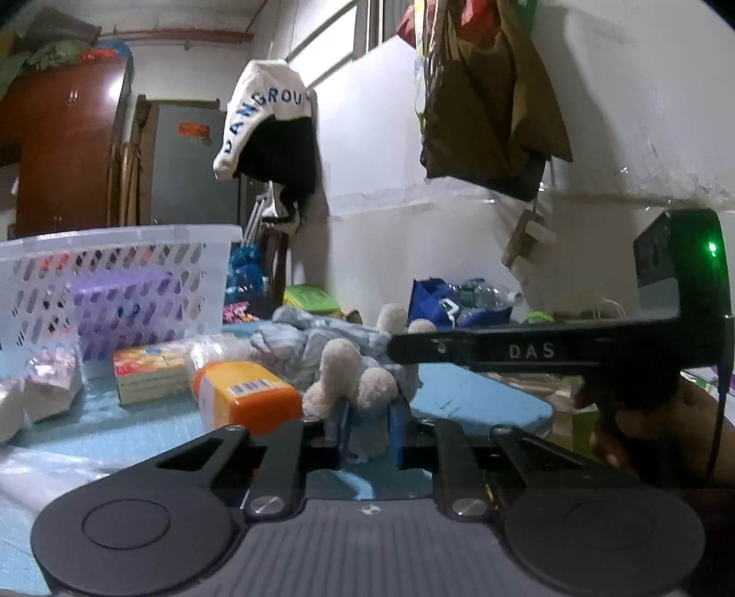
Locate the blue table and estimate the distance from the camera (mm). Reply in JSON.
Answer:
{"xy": [477, 404], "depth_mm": 252}

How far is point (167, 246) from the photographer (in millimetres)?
260

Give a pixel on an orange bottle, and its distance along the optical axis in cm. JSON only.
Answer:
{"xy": [245, 397], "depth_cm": 14.4}

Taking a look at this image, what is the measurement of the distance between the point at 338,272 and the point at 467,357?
125.2cm

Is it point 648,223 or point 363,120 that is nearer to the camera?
point 648,223

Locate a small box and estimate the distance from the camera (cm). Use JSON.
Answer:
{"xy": [149, 369], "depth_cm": 21.8}

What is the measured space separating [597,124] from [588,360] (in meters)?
0.691

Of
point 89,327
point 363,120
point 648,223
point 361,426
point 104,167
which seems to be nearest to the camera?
point 361,426

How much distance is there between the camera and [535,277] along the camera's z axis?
68.1 cm

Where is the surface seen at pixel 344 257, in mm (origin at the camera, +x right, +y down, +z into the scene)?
(-92, -269, 1323)

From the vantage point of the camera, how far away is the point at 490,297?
2.353ft

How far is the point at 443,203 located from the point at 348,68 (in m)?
0.854

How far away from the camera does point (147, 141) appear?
6.806 ft

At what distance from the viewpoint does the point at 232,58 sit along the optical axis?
7.560 ft

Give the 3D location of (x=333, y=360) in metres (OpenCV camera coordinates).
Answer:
(-0.014, 0.014, 0.142)

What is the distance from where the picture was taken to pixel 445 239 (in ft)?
2.930

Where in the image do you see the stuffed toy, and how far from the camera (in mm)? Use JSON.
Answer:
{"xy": [354, 381], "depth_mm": 145}

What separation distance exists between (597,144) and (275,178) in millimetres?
1217

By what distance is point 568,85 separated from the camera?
0.516m

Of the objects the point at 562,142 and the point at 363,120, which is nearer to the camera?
the point at 562,142

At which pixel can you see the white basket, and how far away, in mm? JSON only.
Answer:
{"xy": [110, 284], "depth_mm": 231}

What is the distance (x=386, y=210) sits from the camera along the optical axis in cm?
108.2
